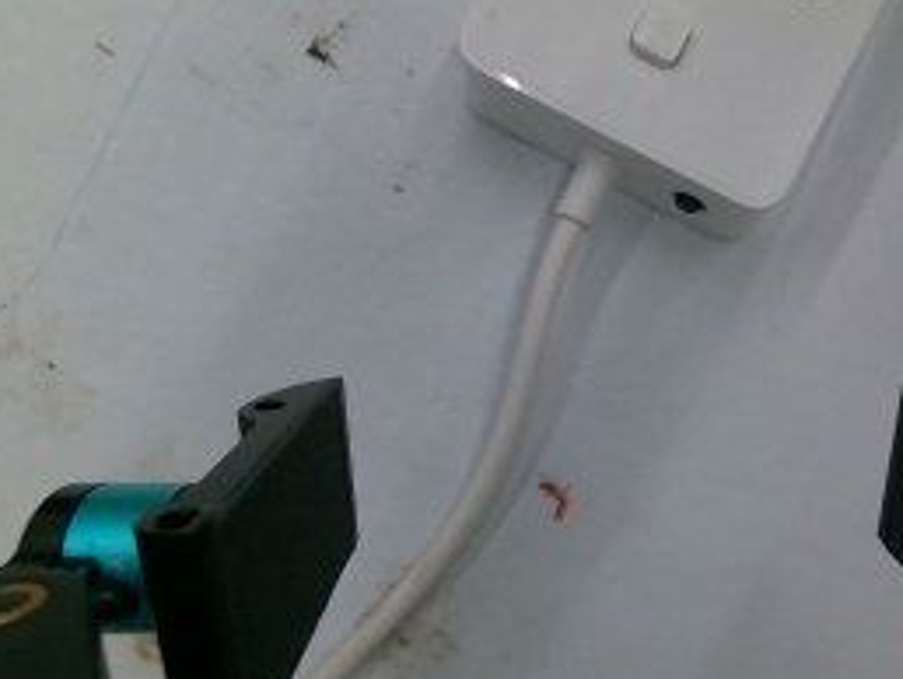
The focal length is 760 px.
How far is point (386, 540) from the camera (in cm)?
20.4
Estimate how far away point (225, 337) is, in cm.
20.4
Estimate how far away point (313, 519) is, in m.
0.094
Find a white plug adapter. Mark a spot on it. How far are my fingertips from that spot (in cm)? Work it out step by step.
Where the fingertips would meet: at (621, 430), depth ≈ 11.2 cm
White plug adapter: at (680, 82), depth ≈ 17.7 cm
Ahead = object depth − fingertip depth = 17.7 − 11.2 = 6.5 cm
Right of the fingertips ≈ 2.0 cm
Down from the fingertips ≈ -8.0 cm
Straight-line distance = √(ahead² + right² + down²) = √(6.5² + 2.0² + (-8.0)²) = 10.5 cm
